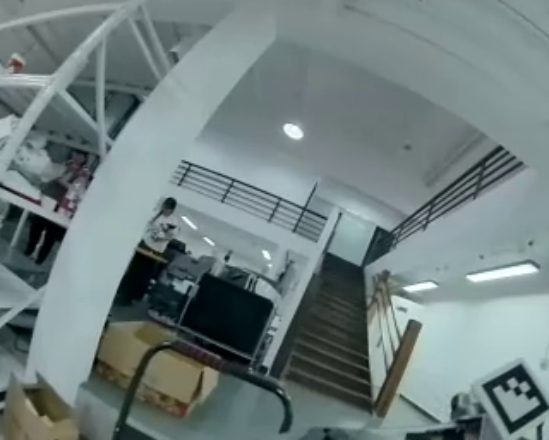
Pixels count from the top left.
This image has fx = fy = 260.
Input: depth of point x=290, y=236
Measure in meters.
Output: About 7.175 meters.
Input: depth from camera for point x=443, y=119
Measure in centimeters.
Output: About 490.6 centimeters.
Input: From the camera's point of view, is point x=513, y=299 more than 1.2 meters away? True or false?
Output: True.
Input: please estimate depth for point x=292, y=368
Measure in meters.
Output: About 2.809 meters.
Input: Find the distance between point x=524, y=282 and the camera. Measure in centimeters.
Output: About 244.3 centimeters.
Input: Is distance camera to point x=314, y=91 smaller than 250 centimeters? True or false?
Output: False.
